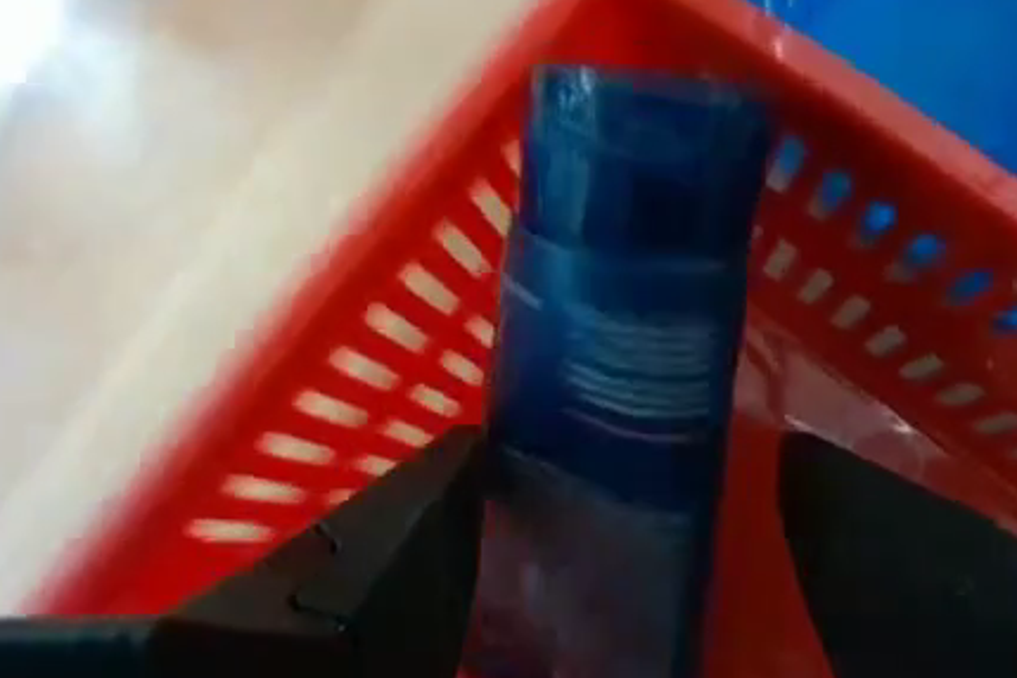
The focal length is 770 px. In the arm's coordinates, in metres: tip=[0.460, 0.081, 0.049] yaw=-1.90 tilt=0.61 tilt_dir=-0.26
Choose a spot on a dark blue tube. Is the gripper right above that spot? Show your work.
Dark blue tube: at (615, 368)
Where the gripper would land: (634, 461)
Offset right in the image ≈ -0.003 m
Offset up in the image ≈ 0.009 m
Image right, in the arm's axes = (cos(yaw), sin(yaw)) = (cos(-1.90), sin(-1.90)) = (-0.323, -0.946)
Image up, in the arm's axes = (-sin(yaw), cos(yaw)) = (0.946, -0.323)
Move = offset right × image right + offset up × image up = -0.003 × (-0.323, -0.946) + 0.009 × (0.946, -0.323) = (0.009, 0.000) m
Target = tip + move = (0.460, 0.081) + (0.009, 0.000) = (0.469, 0.081) m
Length of the move = √(0.009² + 0.000²) = 0.009 m
Lined up (within 0.02 m)? 0.009 < 0.02, so yes
